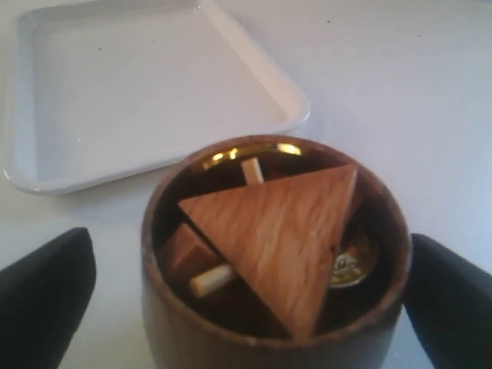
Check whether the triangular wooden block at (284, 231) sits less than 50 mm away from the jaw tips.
yes
